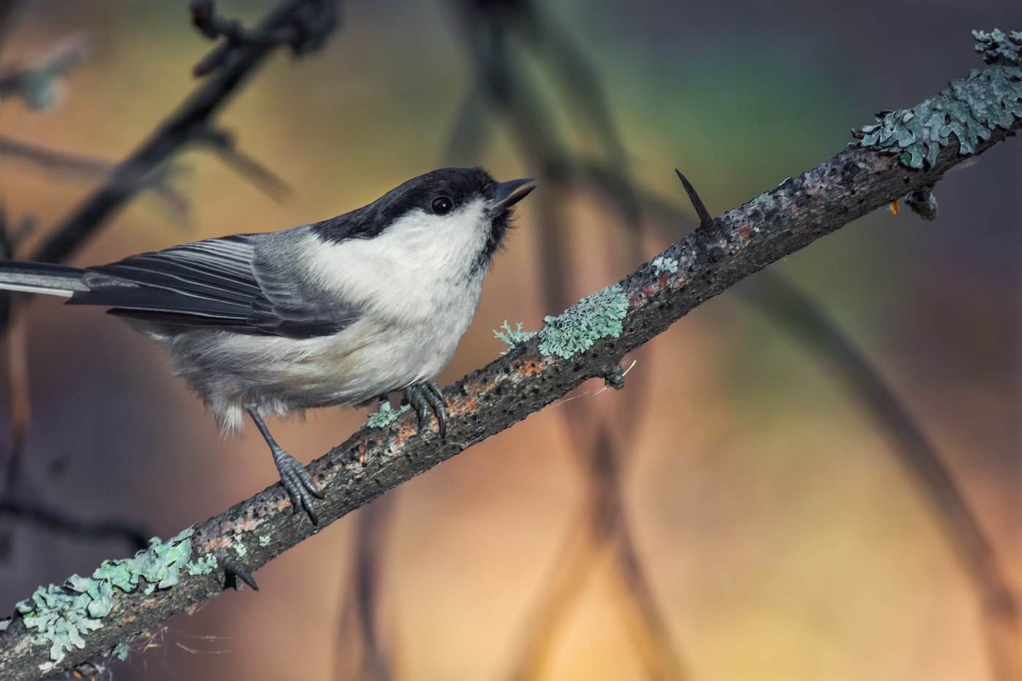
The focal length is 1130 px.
**I'm wondering how far the pale green lichen at (x=97, y=595) is from the spot at pixel (x=823, y=328).**
7.9 in

**Depth-wise, the spot at pixel (x=142, y=484) or the pale green lichen at (x=97, y=595): which comes first?**
the pale green lichen at (x=97, y=595)

**how far away is the spot at pixel (x=882, y=467) from the camera in this shot**
12.9 in

**Quick sanity check: the spot at pixel (x=823, y=328) more than 6 in out from the camera?**
yes

**Could you check if the spot at pixel (x=148, y=511) is closer to the camera than 7 in?**
no

**Give me the direct distance from the spot at pixel (x=142, y=484) to the spot at pixel (x=148, y=511).**
0.3 in

